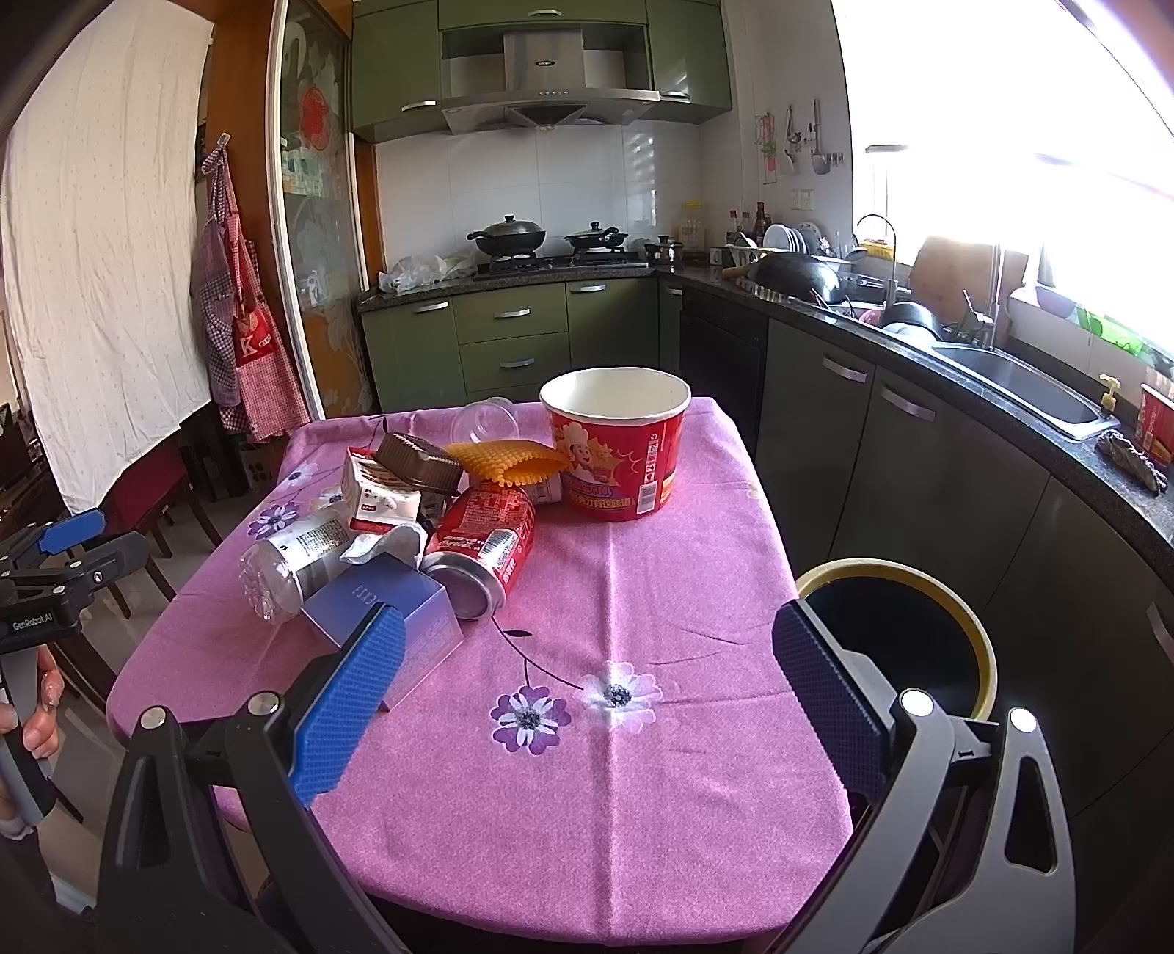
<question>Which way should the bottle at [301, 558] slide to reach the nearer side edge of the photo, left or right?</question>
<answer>left</answer>
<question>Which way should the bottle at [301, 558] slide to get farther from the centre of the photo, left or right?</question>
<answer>left</answer>
